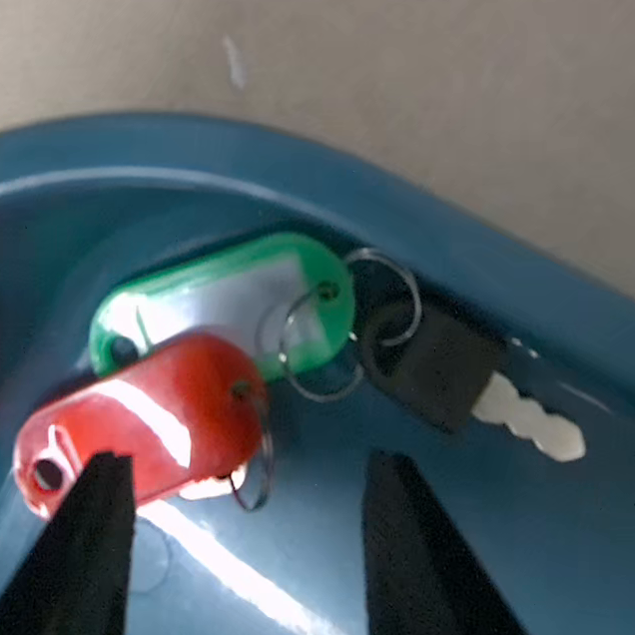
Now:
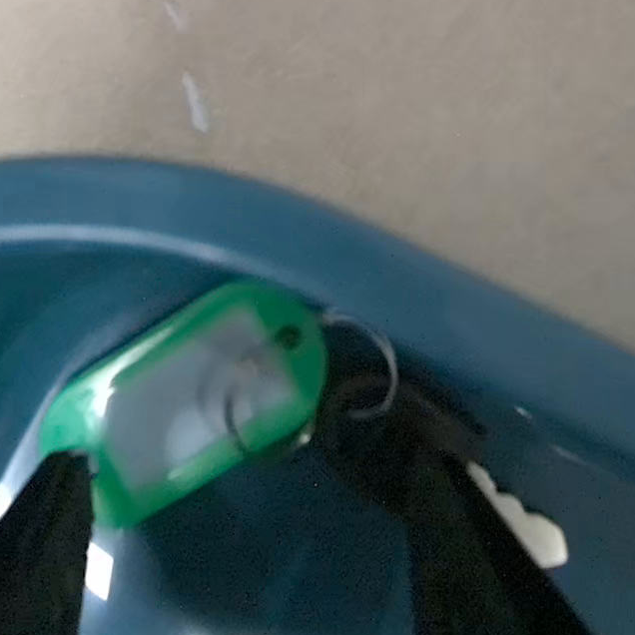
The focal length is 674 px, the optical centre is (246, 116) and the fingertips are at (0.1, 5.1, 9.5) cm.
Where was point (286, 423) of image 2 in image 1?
[319, 357]
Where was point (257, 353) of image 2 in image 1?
[297, 301]
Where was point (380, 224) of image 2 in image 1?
[404, 176]
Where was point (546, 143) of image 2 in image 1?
[555, 109]
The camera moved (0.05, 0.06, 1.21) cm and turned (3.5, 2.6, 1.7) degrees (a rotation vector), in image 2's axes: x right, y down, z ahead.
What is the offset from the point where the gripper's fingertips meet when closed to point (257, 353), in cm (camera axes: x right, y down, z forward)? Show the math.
Match in image 1: (297, 301)
Lens distortion: small, but non-square pixels can throw off triangulation
Depth by eye ≈ 10.2 cm
Right of the camera ≈ 0.2 cm
Down from the camera ≈ 3.3 cm
Offset = (right, down, depth) − fingertips = (0.2, 3.3, 10.2) − (0.1, 5.1, 9.5) = (0.1, -1.8, 0.7) cm
Would the fingertips close on that exact spot? maybe
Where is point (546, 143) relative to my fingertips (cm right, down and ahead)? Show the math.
Match in image 1: (555, 109)
Lens distortion: small
Without the rotation = (555, 109) rotated by (-3.5, -2.6, -1.7) degrees = (519, 141)
Parallax in x = 519 − 546 = -27 px
Pixels from centre = 519 − 246 = 273 px
Depth = (focal length × move right − pixels from centre × move ahead) ÷ parallax = (674 × 0.05 − 273 × 1.21) ÷ (-27) = (33.7 − 330.33) ÷ (-27) = -296.63 ÷ (-27) = 11.0 cm
Right of the camera = (x − centre x) × depth ÷ focal length = (546 − 246) × 11.0 ÷ 674 = 4.9 cm
Down from the camera = (y − centre y) × depth ÷ focal length = (143 − 116) × 11.0 ÷ 674 = 0.4 cm
Offset = (right, down, depth) − fingertips = (4.9, 0.4, 11.0) − (0.1, 5.1, 9.5) = (4.8, -4.7, 1.5) cm
Would the fingertips close on that exact spot? no
